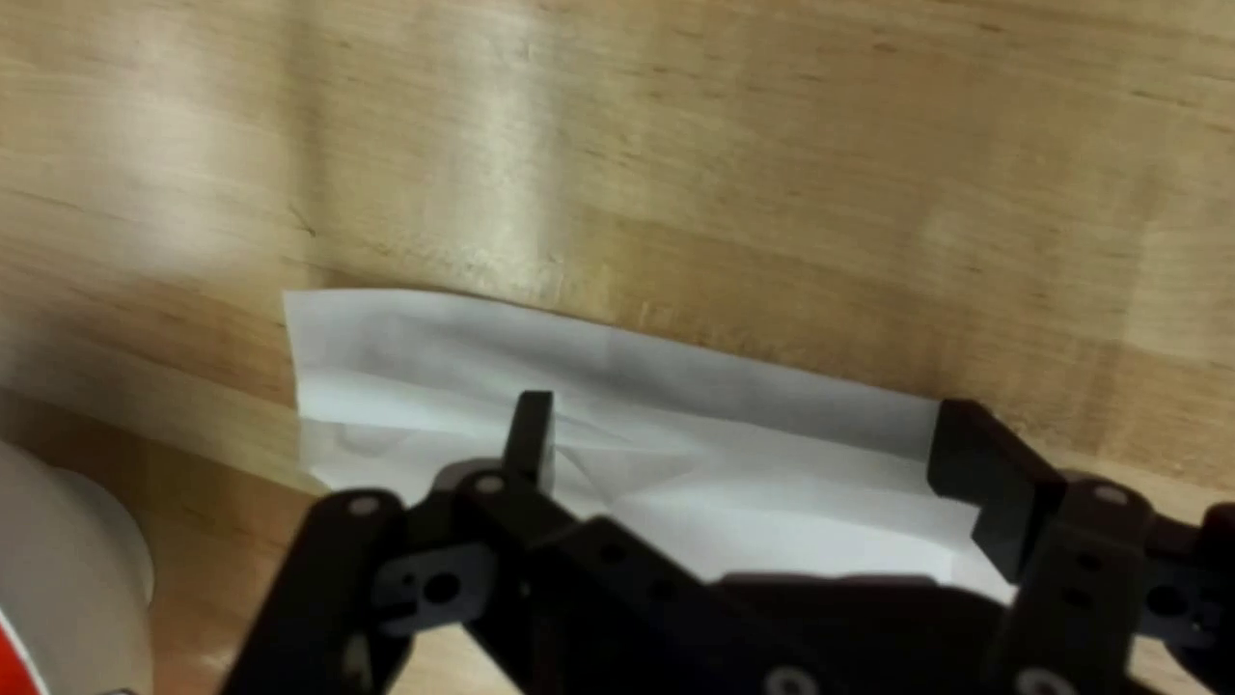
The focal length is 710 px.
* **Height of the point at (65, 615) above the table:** 0.062m
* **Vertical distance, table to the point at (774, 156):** 0.000m
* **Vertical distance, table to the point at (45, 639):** 0.070m
